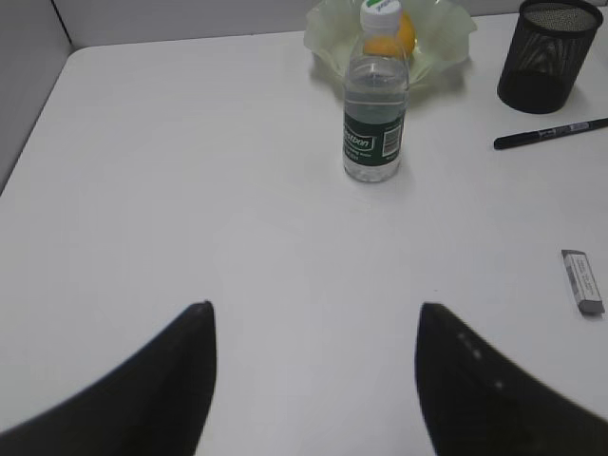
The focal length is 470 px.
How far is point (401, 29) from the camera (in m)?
0.581
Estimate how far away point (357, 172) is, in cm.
46.7
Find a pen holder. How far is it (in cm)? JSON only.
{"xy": [547, 56], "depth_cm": 48.8}
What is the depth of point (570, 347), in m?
0.355
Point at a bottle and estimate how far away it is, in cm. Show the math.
Pixel: (376, 104)
Opposite edges: (344, 89), (407, 93)
Size in pixels = sqrt((407 - 344)^2 + (93 - 89)^2) = 63 px
Actual size: about 5.5 cm
Depth = focal length * actual size / size in pixels = 470 * 5.5 / 63 = 41.0 cm
